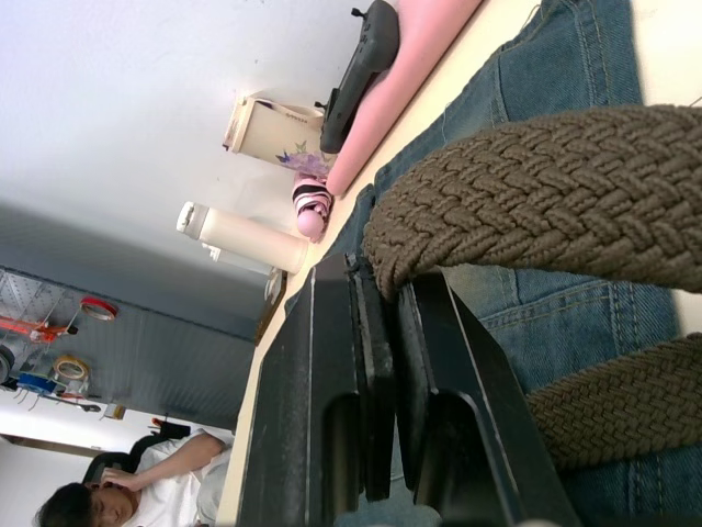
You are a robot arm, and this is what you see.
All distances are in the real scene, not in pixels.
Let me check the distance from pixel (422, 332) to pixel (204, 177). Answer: About 83.8 cm.
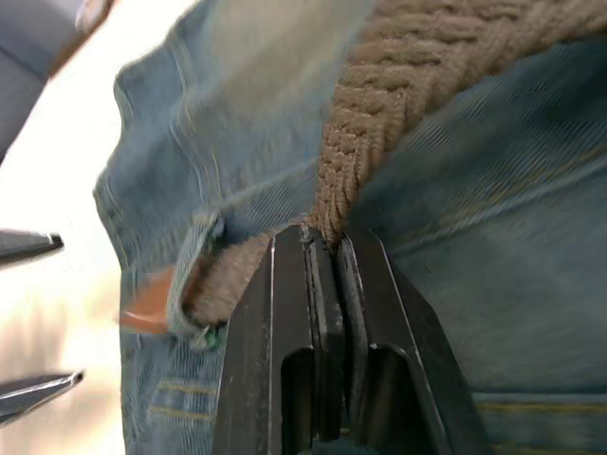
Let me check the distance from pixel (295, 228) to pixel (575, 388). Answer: About 6.4 cm.
